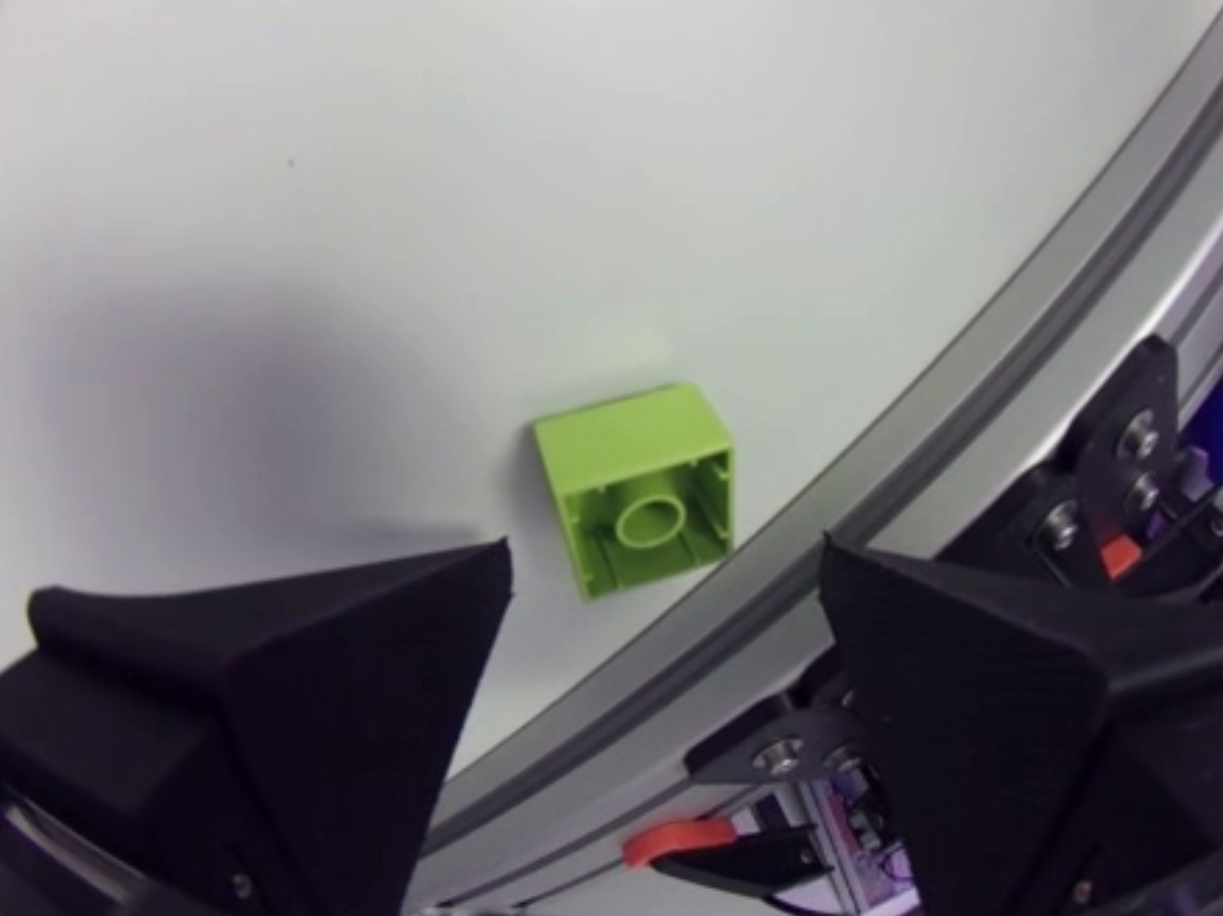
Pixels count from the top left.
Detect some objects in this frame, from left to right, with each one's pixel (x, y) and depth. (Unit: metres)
1. green toy block: [640, 484]; 0.113 m
2. black orange clamp: [710, 853]; 0.185 m

